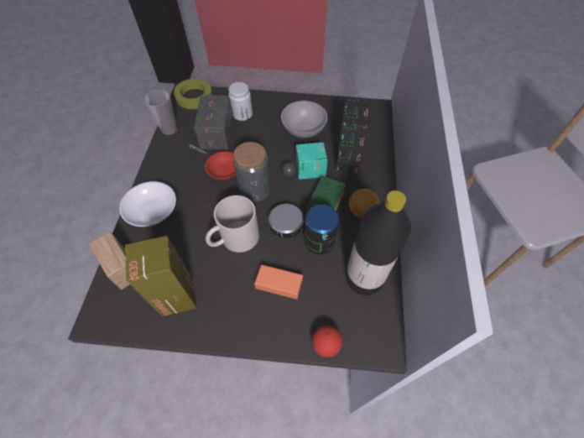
I want to know how far the block seen at [278, 282] is from the camera. 801 mm
Judge whether the box seen at [159, 275] lies more than 1000 mm away from the camera. Reply YES or NO. NO
distance the spot at [199, 263] and the jar seen at [240, 101] 479 mm
Quick one: depth of the jar seen at [240, 101]? 1043 mm
Work out how far the spot at [137, 275] is from the camera's viewpoint. 627 mm
What is the depth value of the spot at [544, 424]? 1449 mm
Can you tell me whether the spot at [260, 120] or the spot at [199, 263] is closer to the camera? the spot at [199, 263]
